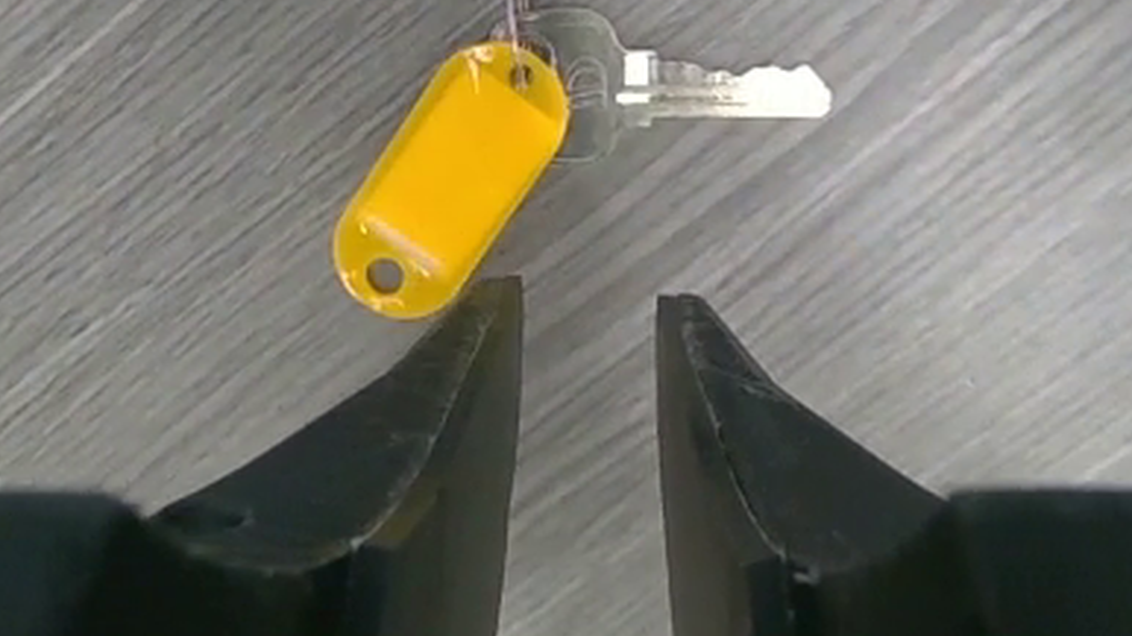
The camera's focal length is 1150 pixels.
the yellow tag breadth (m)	0.021
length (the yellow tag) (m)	0.047
